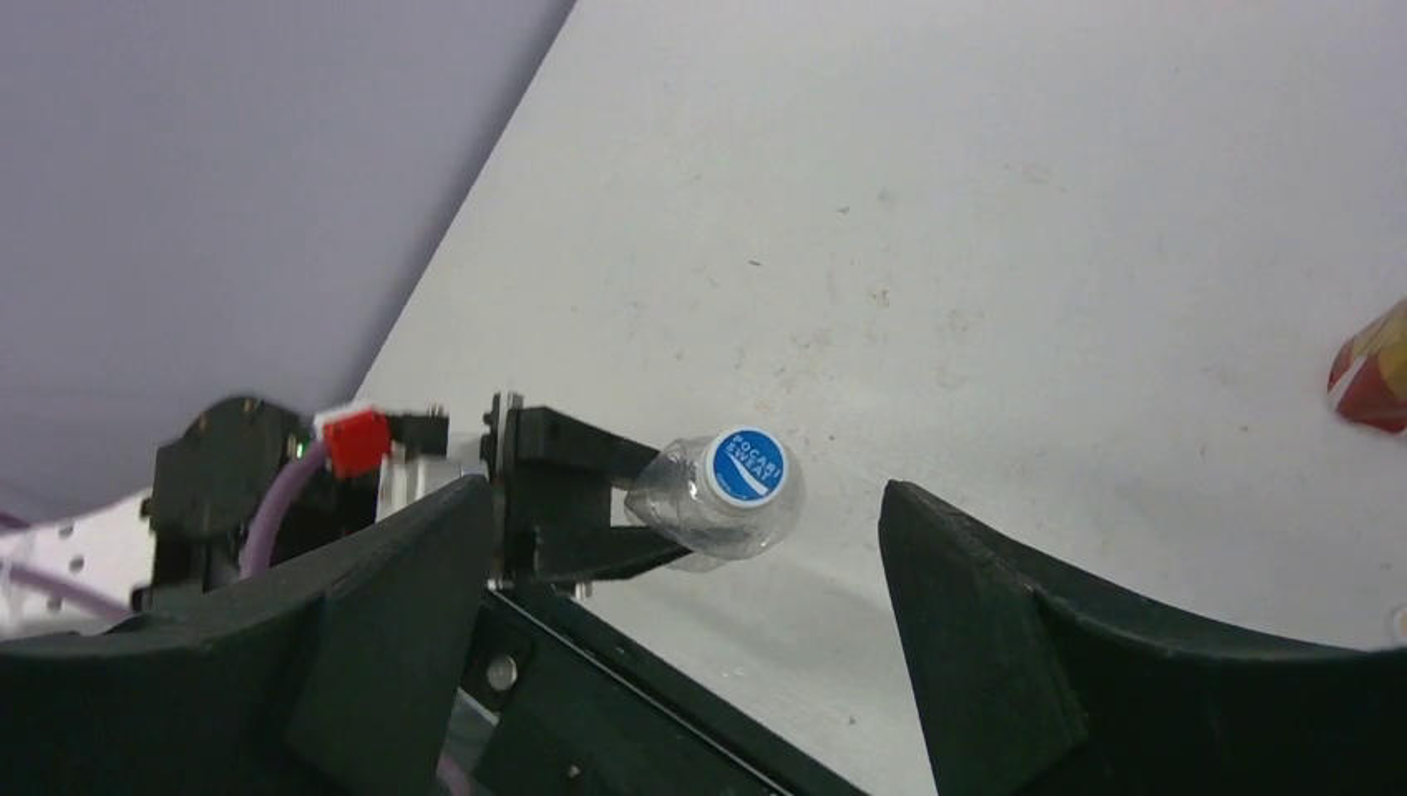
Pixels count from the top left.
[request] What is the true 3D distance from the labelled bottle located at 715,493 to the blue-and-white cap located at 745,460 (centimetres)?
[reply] Approximately 1.5 cm
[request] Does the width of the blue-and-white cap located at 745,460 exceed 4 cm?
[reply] No
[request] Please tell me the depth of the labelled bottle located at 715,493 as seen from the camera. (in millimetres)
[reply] Approximately 245 mm
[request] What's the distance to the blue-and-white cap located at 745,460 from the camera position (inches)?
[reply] Approximately 9.7 in
